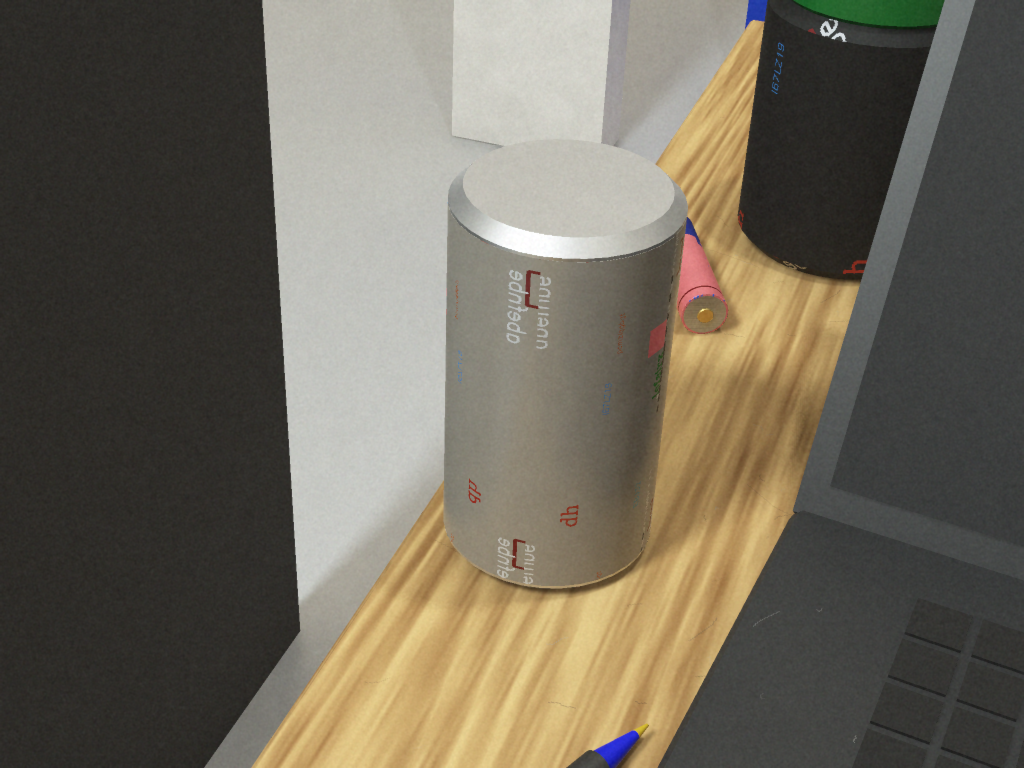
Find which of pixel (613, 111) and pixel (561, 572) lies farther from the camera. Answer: pixel (613, 111)
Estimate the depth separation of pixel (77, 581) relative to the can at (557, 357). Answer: 51.8 cm
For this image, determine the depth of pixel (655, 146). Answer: 210.6 cm
